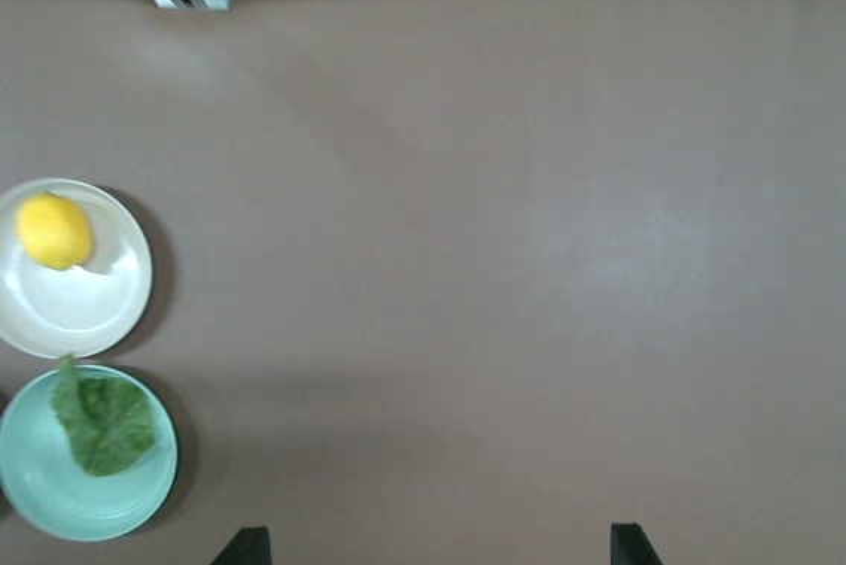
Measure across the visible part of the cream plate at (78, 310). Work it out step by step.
True size ≈ 19.4 cm
Edge pixels: (75, 181), (75, 354)
Size in pixels = 354 - 181 = 173 px
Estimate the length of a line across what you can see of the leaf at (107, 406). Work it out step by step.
True size ≈ 9.4 cm
Edge pixels: (62, 426), (143, 392)
Size in pixels = √((143 - 62)² + (426 - 392)²) = 88 px
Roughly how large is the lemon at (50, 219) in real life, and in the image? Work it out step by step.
True size ≈ 7.8 cm
Edge pixels: (41, 194), (67, 267)
Size in pixels = √((67 - 41)² + (267 - 194)²) = 77 px
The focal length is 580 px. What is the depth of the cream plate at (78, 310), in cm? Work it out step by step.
Depth = focal length × true size / size in pixels = 580 × 19.4 / 173 = 65.0 cm
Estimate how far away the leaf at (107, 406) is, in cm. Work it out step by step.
Depth = focal length × true size / size in pixels = 580 × 9.4 / 88 = 62.0 cm
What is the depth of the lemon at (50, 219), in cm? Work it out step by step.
Depth = focal length × true size / size in pixels = 580 × 7.8 / 77 = 58.8 cm
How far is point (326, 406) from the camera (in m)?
0.67
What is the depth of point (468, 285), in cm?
66.0
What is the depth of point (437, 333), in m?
0.66
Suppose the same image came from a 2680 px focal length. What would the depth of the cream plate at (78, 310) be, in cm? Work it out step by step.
Depth = focal length × true size / size in pixels = 2680 × 19.4 / 173 = 300.5 cm
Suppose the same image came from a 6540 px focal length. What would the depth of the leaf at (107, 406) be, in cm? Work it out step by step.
Depth = focal length × true size / size in pixels = 6540 × 9.4 / 88 = 698.6 cm
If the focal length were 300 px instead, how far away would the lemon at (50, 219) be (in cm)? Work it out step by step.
Depth = focal length × true size / size in pixels = 300 × 7.8 / 77 = 30.4 cm
